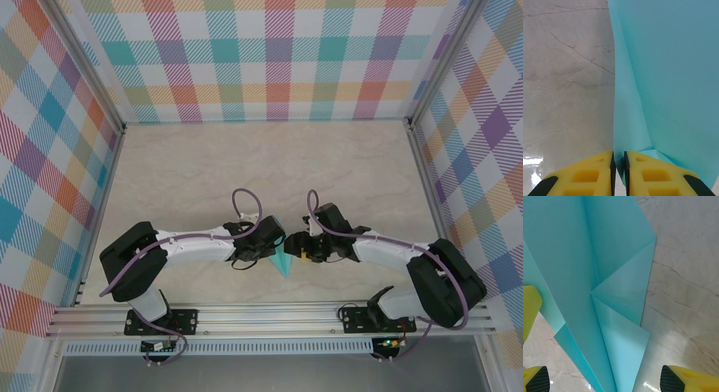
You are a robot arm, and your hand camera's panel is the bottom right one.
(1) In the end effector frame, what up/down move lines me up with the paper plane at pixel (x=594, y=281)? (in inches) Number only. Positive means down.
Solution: -1.3
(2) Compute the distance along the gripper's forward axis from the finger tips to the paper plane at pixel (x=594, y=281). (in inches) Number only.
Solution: 2.0
